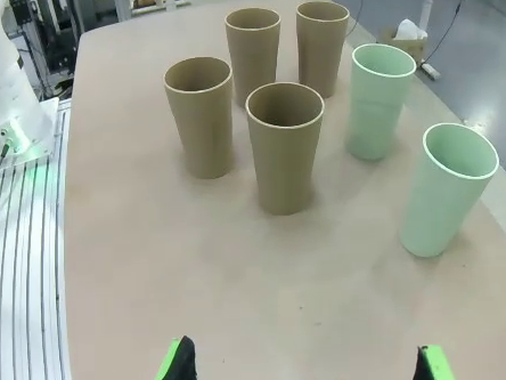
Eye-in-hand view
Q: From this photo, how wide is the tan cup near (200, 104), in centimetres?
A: 7.2 cm
